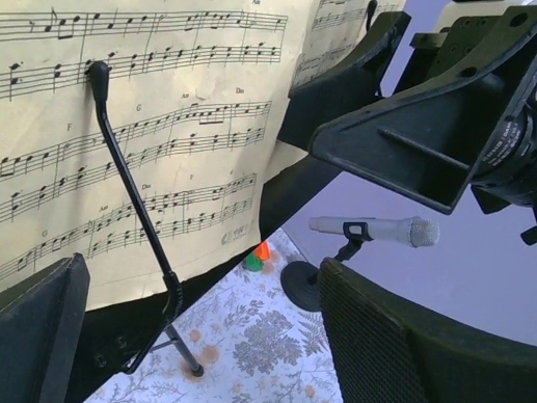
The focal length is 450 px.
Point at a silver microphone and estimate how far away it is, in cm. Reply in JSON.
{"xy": [412, 232], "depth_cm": 68.7}
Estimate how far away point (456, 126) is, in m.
0.213
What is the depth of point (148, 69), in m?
0.161
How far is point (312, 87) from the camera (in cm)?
25.7
